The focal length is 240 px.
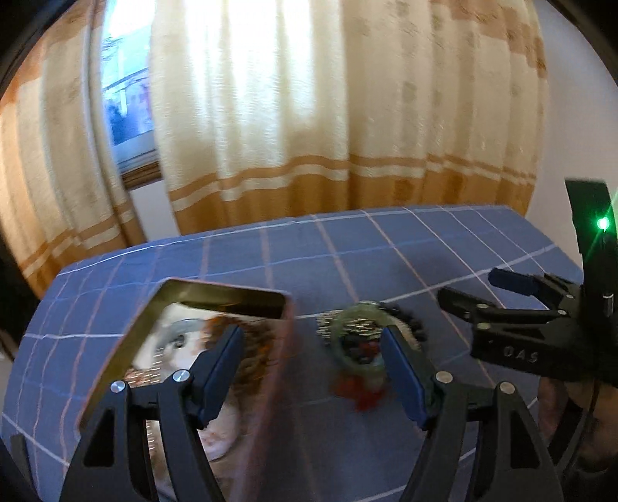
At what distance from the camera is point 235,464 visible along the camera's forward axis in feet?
0.407

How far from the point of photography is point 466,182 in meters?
0.844

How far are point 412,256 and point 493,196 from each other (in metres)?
1.003

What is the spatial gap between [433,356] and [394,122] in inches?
27.56

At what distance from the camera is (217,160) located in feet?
1.786

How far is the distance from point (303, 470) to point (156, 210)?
0.851 meters

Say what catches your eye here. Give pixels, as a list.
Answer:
- open pink rectangular tin (274, 392)

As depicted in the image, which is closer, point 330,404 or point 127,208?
point 330,404

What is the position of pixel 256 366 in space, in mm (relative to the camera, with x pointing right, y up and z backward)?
(-43, -79, -172)

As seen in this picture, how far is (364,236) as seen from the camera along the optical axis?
0.350 m

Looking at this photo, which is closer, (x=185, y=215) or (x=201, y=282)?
(x=201, y=282)

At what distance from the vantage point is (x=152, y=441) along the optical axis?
0.123 m

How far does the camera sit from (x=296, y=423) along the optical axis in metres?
0.156

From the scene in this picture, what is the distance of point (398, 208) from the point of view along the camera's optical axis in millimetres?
419

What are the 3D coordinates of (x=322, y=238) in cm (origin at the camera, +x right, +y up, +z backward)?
(1.6, 4.1, -34.6)

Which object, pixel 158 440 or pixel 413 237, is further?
pixel 413 237

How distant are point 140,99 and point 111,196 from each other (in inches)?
32.08

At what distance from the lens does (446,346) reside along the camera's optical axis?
19.8 centimetres
